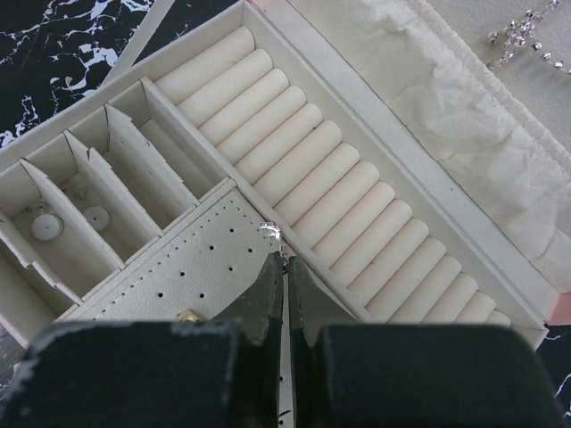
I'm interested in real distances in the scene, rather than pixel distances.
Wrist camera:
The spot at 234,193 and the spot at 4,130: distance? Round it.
16 centimeters
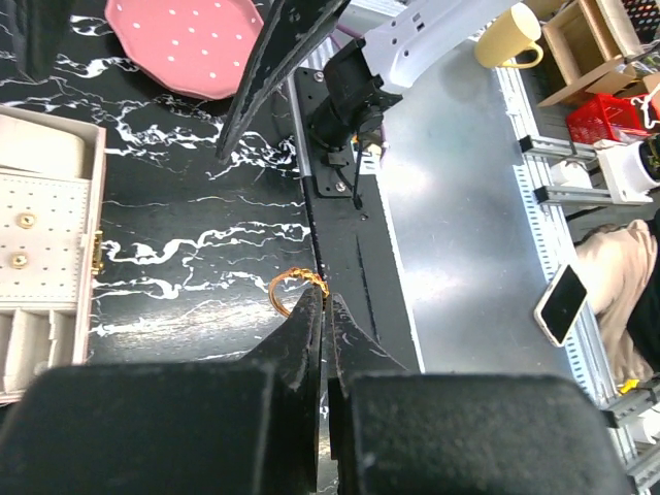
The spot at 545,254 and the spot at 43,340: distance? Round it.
78 centimeters
